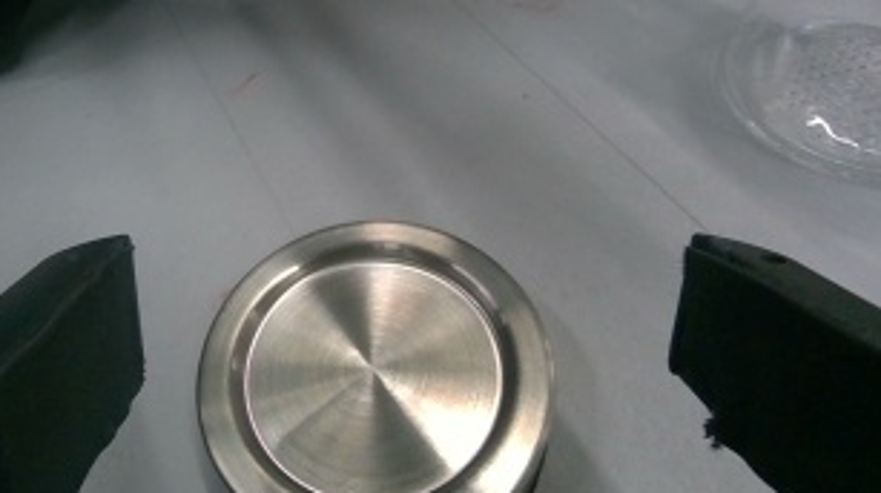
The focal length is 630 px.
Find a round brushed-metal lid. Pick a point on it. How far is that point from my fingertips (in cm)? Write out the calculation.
Where the fingertips would meet: pixel (398, 265), depth ≈ 11.2 cm
Round brushed-metal lid: pixel (377, 371), depth ≈ 12.5 cm
Forward = object depth - fingertip depth = 12.5 - 11.2 = 1.3 cm
Right of the fingertips ≈ -0.3 cm
Down from the fingertips ≈ 2.2 cm
Straight-line distance = √(forward² + right² + down²) = √(1.3² + (-0.3)² + 2.2²) = 2.6 cm
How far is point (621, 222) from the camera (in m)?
0.162
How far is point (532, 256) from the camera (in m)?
0.158
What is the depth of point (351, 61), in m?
0.211
